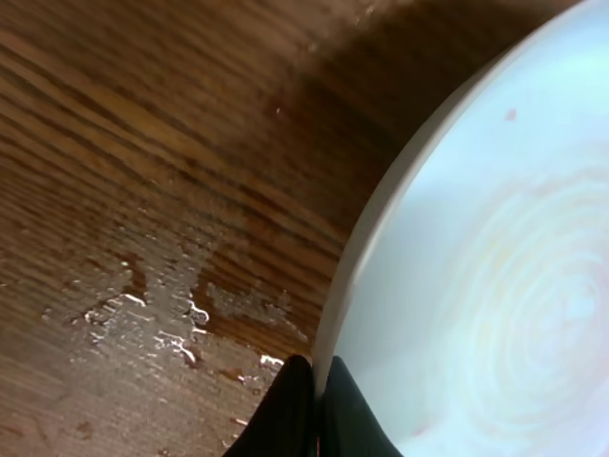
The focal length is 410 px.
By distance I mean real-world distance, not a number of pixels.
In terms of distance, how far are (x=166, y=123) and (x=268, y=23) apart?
48 mm

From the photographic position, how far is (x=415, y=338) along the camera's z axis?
0.361ft

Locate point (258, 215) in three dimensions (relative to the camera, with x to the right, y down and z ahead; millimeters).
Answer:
(-17, -5, 156)

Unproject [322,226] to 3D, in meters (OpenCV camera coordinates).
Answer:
(0.007, -0.001, 0.160)

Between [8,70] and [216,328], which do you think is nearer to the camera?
[8,70]

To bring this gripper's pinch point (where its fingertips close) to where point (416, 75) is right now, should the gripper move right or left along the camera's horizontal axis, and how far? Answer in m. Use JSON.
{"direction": "right", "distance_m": 0.039}

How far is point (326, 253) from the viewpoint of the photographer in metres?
0.163

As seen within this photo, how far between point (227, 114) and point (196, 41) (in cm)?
2.5

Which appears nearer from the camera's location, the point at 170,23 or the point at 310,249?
the point at 170,23

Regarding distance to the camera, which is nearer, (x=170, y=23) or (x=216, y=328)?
(x=170, y=23)

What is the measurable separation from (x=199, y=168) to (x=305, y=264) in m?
0.054

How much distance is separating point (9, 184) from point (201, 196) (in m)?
0.066

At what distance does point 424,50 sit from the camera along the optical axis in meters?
0.144

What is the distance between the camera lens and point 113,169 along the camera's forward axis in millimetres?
147

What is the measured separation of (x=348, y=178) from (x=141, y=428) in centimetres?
14.0

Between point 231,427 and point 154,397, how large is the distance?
0.036m

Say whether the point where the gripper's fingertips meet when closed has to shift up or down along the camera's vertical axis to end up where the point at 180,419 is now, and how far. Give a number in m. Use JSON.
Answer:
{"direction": "down", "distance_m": 0.050}

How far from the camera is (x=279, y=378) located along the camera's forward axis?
80 mm

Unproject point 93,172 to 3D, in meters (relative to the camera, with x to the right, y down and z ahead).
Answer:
(-0.075, -0.020, 0.146)

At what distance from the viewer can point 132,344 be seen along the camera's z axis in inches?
6.61

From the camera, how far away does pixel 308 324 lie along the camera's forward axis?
6.79 inches

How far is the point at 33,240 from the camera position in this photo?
152 millimetres

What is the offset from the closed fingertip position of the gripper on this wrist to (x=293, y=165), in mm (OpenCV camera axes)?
(-5, -57, 57)

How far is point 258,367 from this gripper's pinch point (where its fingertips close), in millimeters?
87

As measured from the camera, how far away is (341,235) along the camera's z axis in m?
0.162
